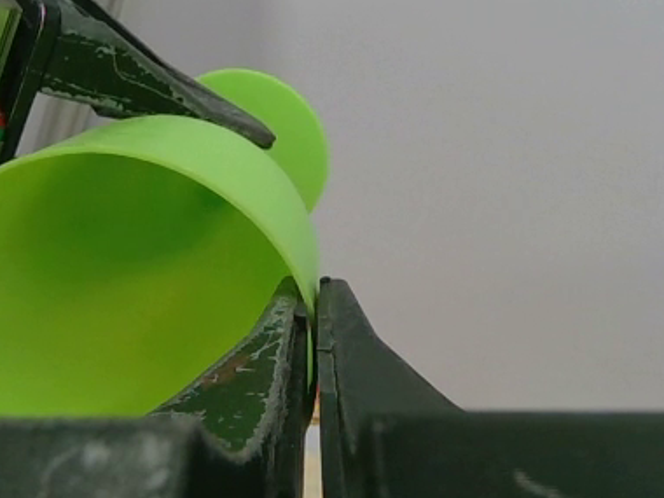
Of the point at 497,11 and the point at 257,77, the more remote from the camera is the point at 497,11.
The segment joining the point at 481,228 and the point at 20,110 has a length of 20.5 in.
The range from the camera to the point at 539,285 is 24.7 in.
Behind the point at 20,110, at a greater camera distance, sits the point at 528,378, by 19.2 in.
